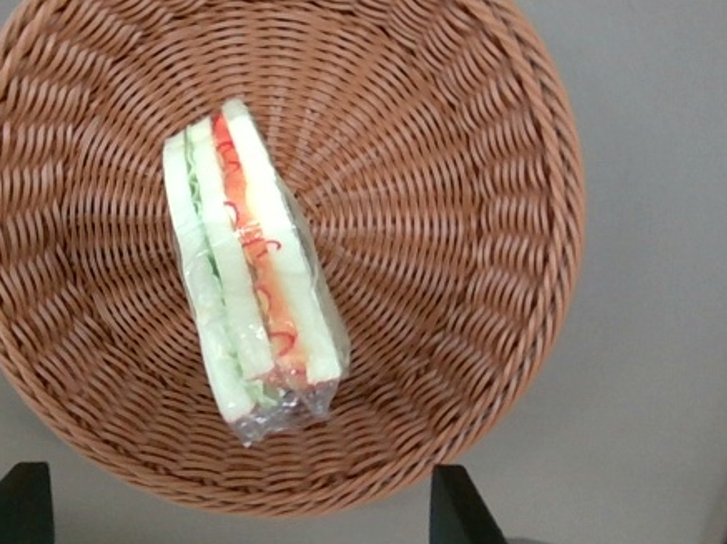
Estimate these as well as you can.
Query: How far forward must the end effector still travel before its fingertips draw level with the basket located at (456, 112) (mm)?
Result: 183 mm.
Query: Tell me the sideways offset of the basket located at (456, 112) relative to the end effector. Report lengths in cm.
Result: Right: 9.6 cm.
